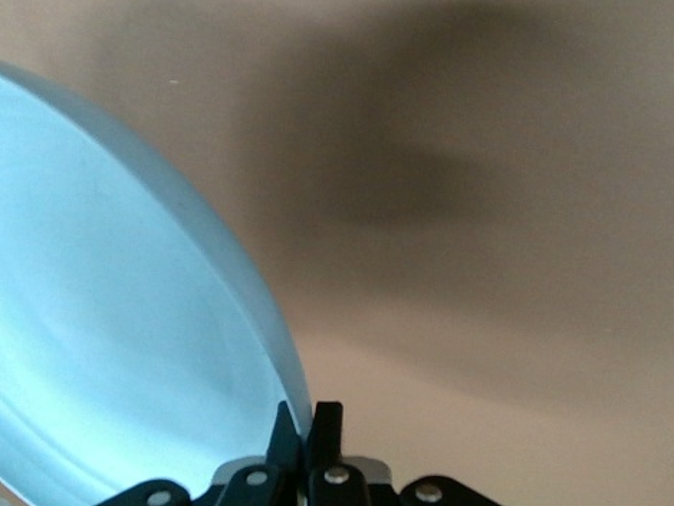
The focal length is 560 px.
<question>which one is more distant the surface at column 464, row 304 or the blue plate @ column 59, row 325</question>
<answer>the surface at column 464, row 304</answer>
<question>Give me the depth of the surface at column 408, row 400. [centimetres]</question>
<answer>roughly 33.9 cm</answer>
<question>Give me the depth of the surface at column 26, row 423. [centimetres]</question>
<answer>roughly 21.1 cm</answer>
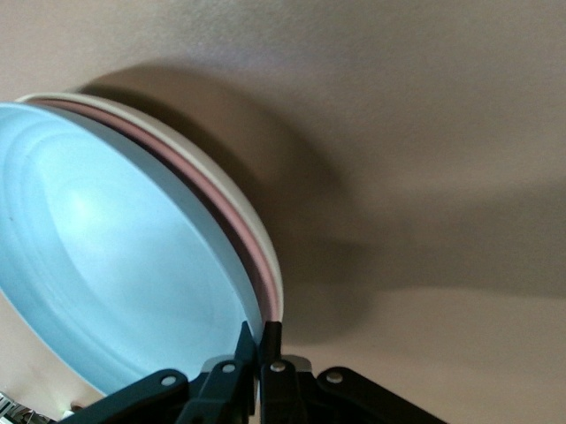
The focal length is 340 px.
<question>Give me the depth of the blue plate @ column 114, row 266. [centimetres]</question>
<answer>roughly 18.4 cm</answer>
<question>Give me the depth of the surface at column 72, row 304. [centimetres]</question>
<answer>roughly 20.3 cm</answer>
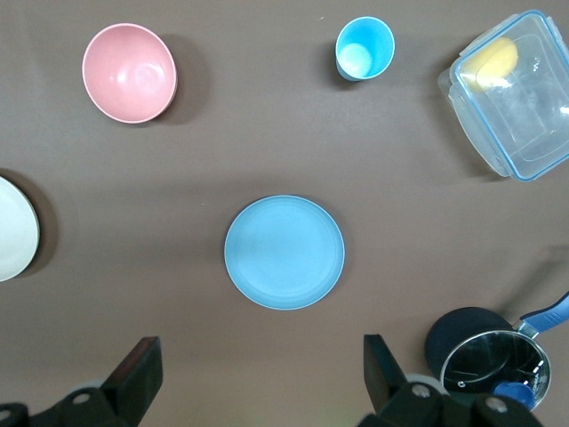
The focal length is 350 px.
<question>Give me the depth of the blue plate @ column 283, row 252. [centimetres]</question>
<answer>roughly 59.7 cm</answer>
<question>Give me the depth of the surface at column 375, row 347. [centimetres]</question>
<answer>roughly 13.3 cm</answer>
